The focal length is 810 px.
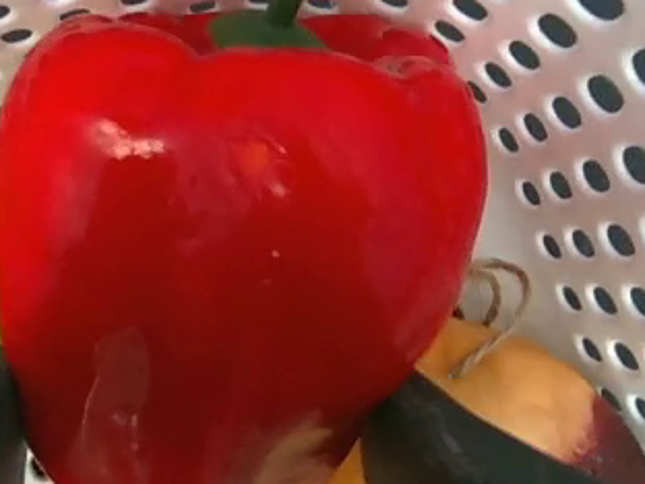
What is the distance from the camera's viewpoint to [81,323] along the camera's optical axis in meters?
0.101

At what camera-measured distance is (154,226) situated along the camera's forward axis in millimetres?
92

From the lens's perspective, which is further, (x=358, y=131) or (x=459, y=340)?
(x=459, y=340)

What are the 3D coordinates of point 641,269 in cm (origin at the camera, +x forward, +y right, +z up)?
(13.1, 4.9, -0.4)

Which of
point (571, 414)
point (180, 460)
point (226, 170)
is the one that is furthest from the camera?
point (571, 414)

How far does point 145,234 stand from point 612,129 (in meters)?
0.070

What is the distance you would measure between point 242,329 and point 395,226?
22mm

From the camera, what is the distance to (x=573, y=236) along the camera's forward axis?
0.144 meters

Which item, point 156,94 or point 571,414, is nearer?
point 156,94

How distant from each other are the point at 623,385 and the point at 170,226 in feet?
0.310

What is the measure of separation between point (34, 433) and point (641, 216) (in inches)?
3.81

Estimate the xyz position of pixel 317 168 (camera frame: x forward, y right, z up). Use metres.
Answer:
(0.090, -0.001, 0.008)

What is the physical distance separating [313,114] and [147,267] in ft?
0.087

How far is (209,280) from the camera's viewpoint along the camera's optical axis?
9.5cm

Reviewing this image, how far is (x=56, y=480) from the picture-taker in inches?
4.84

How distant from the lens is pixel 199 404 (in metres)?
0.108

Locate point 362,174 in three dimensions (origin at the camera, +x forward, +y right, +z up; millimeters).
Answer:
(93, 4, 7)

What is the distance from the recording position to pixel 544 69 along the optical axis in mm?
126

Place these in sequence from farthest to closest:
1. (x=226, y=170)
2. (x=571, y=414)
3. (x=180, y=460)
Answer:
(x=571, y=414) → (x=180, y=460) → (x=226, y=170)

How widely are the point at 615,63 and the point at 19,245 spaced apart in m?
0.082

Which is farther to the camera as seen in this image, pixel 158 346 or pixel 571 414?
pixel 571 414

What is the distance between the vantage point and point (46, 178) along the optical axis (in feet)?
0.301

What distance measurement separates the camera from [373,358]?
10.9 centimetres
